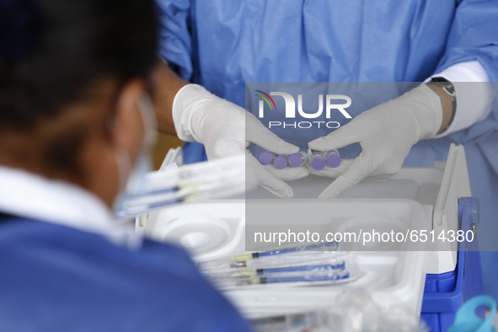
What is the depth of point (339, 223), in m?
2.019
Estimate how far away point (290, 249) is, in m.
1.962
